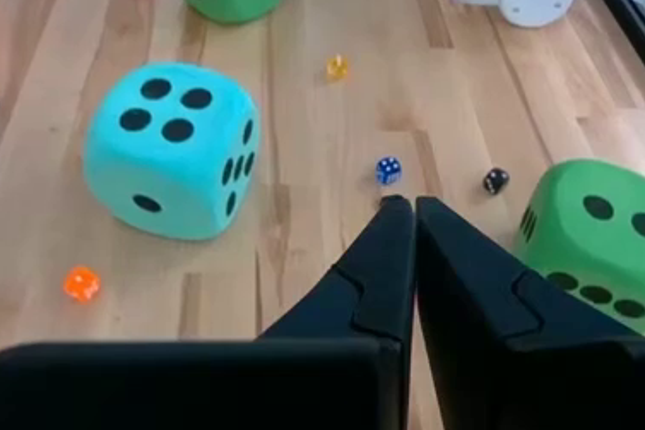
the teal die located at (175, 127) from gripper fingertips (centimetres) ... 23.4
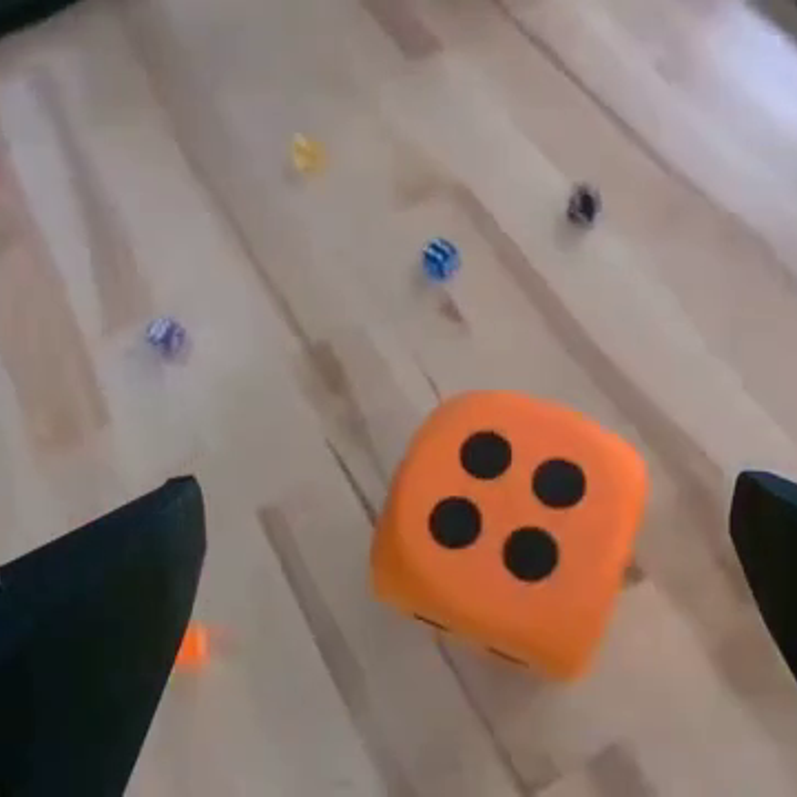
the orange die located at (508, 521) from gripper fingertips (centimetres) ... 12.2
